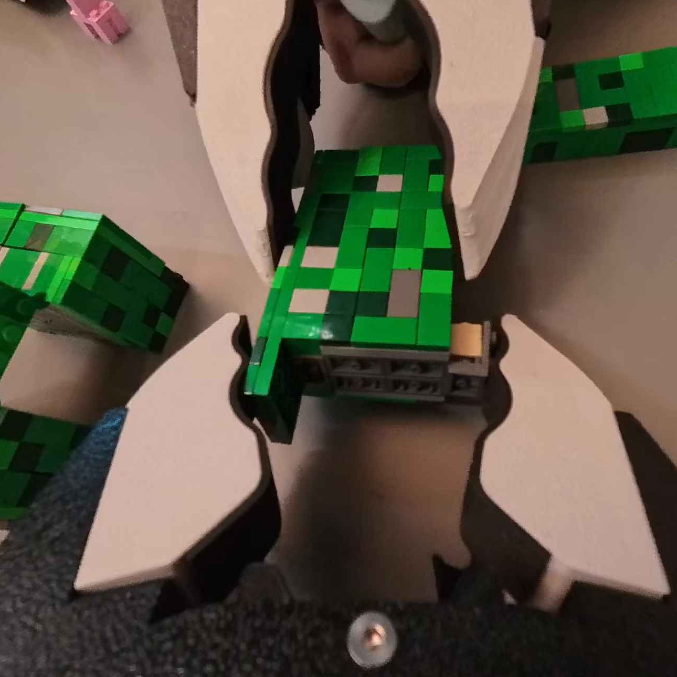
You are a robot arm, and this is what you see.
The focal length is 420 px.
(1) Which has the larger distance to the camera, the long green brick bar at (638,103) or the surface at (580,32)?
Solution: surface at (580,32)
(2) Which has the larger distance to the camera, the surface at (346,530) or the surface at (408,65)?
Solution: surface at (408,65)
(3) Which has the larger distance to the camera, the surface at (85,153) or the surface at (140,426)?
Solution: surface at (85,153)
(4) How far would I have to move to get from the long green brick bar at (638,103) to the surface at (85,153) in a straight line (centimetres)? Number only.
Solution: 25.4
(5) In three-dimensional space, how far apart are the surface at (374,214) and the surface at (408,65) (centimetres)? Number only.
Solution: 7.7
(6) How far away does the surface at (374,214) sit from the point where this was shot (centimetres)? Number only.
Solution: 12.7
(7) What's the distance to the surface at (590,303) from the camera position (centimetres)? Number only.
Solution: 14.1
